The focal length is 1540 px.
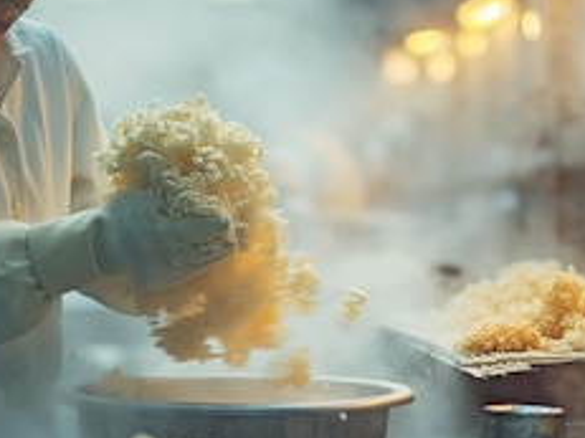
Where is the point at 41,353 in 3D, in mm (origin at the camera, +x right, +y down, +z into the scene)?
(-513, 275, 3128)

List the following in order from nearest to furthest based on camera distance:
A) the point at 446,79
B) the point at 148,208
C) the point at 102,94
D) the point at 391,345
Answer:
the point at 148,208 < the point at 391,345 < the point at 446,79 < the point at 102,94

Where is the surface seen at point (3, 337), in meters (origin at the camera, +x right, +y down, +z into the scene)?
(-0.50, 0.21, 2.66)

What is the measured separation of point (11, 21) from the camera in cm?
307

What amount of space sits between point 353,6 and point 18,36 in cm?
815

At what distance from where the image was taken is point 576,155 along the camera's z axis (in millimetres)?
6158

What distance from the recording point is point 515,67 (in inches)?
298

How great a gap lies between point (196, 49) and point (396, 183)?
9.10 feet

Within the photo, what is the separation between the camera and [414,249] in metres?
8.55

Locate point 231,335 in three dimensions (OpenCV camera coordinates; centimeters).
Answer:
(-11, 20, 270)

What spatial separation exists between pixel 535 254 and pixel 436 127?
15.5 ft

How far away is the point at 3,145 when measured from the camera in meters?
3.17

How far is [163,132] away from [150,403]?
17.6 inches

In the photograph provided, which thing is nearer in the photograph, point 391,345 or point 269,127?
point 391,345

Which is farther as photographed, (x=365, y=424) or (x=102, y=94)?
(x=102, y=94)

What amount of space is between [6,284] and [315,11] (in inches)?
411

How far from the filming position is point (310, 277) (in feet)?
9.14

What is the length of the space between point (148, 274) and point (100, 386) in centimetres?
32

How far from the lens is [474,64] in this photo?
909cm

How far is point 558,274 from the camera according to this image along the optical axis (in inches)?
151

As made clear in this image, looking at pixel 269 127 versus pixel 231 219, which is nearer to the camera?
pixel 231 219

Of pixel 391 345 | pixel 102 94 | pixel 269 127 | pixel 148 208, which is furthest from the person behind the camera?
pixel 269 127

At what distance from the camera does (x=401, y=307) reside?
18.0ft
